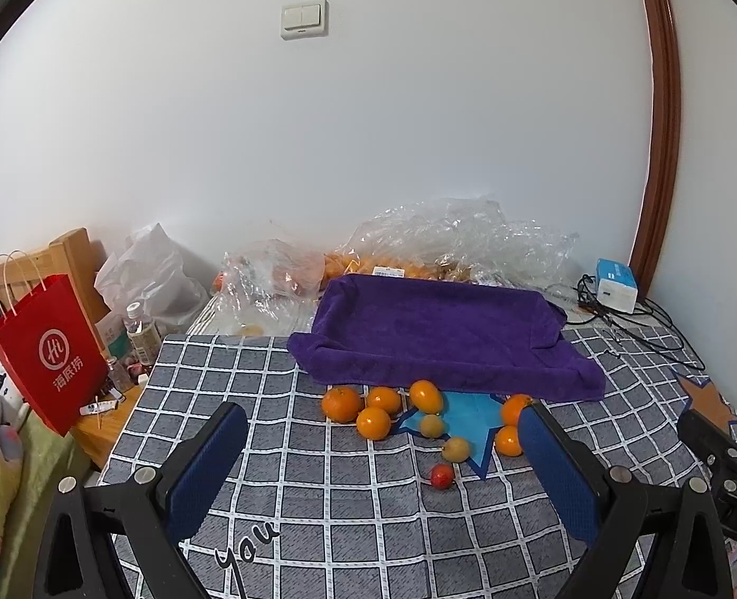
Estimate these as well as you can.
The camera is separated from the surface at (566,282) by 0.567 metres.
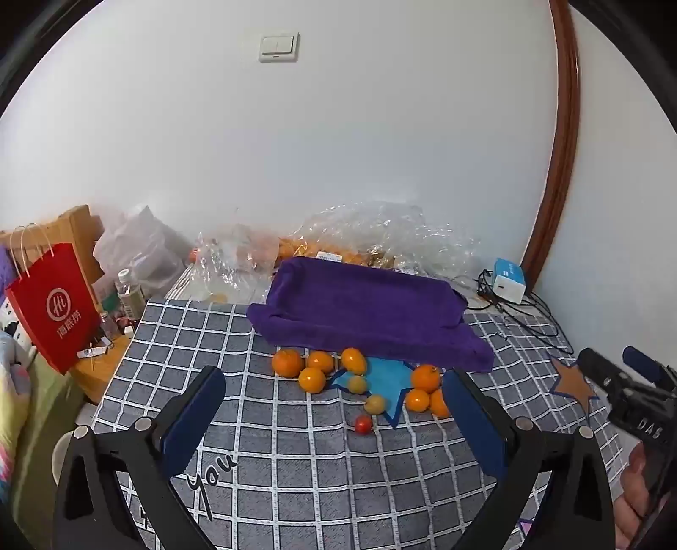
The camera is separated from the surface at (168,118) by 0.448 metres.
